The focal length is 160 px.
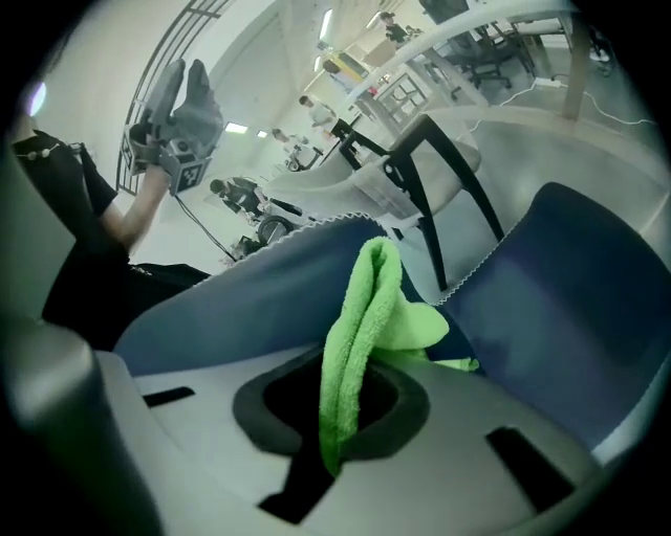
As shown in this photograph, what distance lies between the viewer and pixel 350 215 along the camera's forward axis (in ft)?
0.509

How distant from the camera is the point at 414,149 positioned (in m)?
0.234

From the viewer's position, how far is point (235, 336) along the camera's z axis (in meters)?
0.089

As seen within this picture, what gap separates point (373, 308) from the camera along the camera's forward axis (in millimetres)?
82

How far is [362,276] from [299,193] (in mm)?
323

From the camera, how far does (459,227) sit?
0.637m

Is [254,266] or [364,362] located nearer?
[364,362]

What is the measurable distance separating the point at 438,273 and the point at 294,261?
1.848ft

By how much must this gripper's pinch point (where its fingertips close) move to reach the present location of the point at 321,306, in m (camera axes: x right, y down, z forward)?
(-0.003, -0.021, 0.012)

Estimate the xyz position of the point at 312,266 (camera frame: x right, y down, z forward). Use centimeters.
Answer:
(-1.8, 0.1, 12.9)

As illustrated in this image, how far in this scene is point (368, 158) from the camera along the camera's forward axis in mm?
618

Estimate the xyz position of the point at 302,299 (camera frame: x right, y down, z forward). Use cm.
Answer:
(-2.4, 2.7, 11.5)

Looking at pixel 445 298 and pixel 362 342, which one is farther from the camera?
pixel 445 298

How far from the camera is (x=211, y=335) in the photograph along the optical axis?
8.4cm

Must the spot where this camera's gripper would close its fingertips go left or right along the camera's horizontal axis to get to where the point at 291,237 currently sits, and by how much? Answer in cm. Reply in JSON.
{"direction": "left", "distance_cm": 3.0}

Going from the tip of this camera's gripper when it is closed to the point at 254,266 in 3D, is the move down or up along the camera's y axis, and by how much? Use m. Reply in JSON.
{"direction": "up", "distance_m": 0.052}

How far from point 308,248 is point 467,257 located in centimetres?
73.8

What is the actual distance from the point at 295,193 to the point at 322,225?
25.5 cm

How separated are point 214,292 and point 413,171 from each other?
0.353 meters

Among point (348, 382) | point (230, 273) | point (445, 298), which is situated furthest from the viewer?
point (445, 298)

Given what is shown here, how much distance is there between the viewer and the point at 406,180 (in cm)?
27.1

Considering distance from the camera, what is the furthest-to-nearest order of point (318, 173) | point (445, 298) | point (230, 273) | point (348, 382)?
point (318, 173) → point (445, 298) → point (230, 273) → point (348, 382)

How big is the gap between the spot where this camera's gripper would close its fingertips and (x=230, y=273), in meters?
0.087

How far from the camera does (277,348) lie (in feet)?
0.324

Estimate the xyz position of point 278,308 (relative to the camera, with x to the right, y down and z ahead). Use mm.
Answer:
(-40, 31, 107)

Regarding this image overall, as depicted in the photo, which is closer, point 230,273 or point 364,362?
point 364,362

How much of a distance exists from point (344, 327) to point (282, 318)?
0.158 ft
